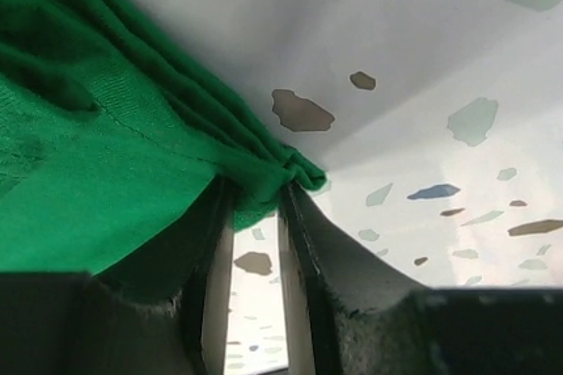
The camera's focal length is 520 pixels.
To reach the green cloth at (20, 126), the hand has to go left.
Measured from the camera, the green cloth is 10 centimeters away.
